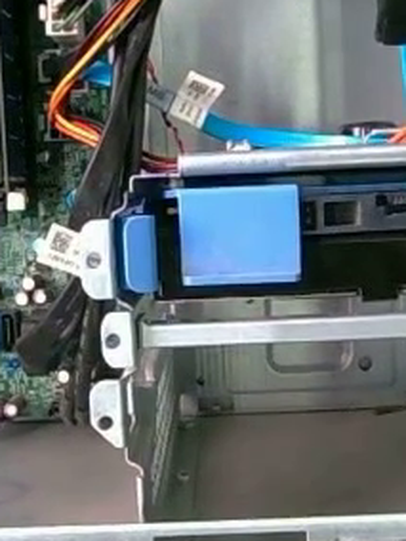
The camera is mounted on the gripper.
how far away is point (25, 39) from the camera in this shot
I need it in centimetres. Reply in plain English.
Point (25, 39) is at a depth of 29.0 cm.
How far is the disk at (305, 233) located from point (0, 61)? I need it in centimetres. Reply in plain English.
A straight line from the disk at (305, 233) to point (0, 61) would be 15.4 cm long.
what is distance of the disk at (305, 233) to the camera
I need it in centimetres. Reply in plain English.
The disk at (305, 233) is at a depth of 16.7 cm.
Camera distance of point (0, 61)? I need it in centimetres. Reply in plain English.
From the look of it, point (0, 61) is 26.8 cm from the camera.
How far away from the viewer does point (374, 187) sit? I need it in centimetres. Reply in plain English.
In this image, the depth of point (374, 187) is roughly 17.0 cm.
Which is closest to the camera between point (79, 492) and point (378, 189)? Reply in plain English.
Comparing how far point (79, 492) and point (378, 189) are from the camera, the nearer is point (378, 189).
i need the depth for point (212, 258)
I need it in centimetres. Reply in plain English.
The estimated depth of point (212, 258) from the camera is 16.5 cm.
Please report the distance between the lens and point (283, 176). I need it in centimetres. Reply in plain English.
From the look of it, point (283, 176) is 17.4 cm from the camera.
